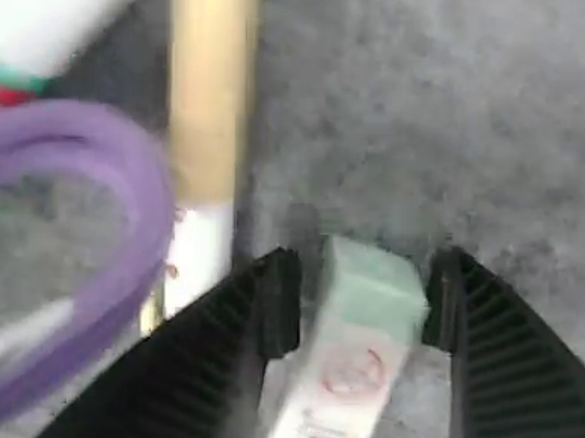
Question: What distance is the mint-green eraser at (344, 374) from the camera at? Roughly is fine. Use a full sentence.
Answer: The distance from the camera to the mint-green eraser at (344, 374) is 119 millimetres.

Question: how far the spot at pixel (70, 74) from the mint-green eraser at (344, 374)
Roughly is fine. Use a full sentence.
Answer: The Euclidean distance from the spot at pixel (70, 74) to the mint-green eraser at (344, 374) measures 70 millimetres.

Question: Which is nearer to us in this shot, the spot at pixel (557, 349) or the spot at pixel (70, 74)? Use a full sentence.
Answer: Of the spot at pixel (557, 349) and the spot at pixel (70, 74), nearest the camera position is the spot at pixel (557, 349).

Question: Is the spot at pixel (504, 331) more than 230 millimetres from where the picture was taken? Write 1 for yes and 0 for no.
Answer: 0

